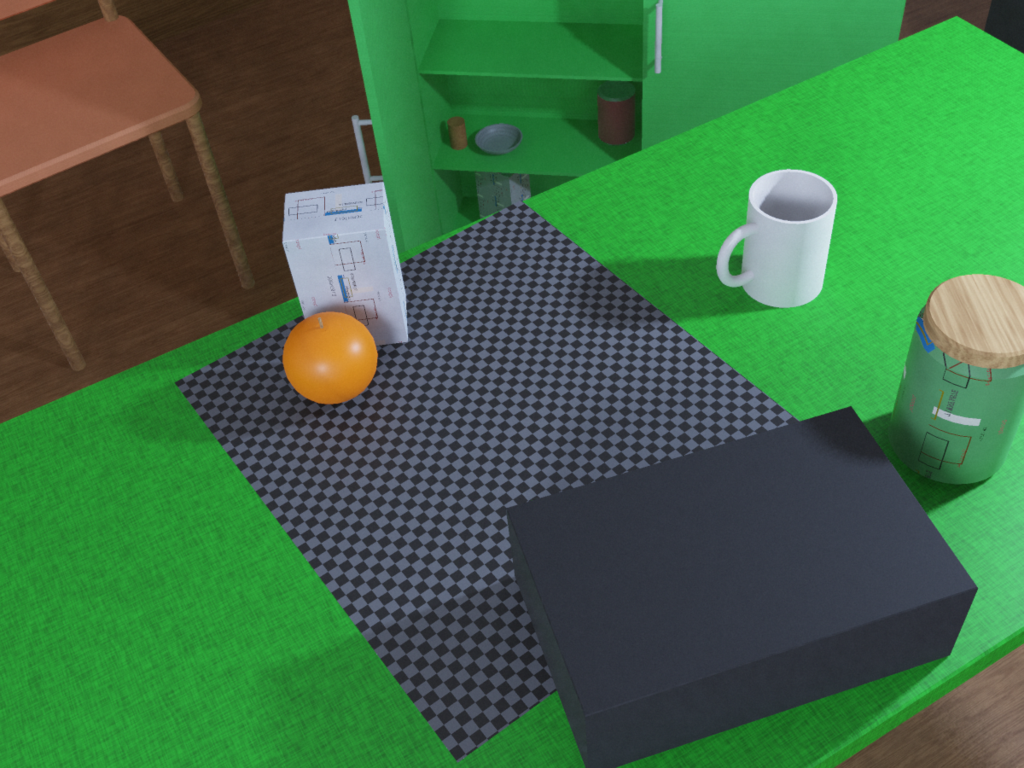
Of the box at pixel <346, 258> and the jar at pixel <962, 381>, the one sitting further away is the box.
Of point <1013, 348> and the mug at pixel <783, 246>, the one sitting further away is the mug at pixel <783, 246>.
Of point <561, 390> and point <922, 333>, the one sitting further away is point <561, 390>.
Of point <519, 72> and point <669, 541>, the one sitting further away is point <519, 72>.
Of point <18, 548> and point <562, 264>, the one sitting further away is point <562, 264>.
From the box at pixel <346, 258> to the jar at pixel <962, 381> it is 47.8 centimetres.
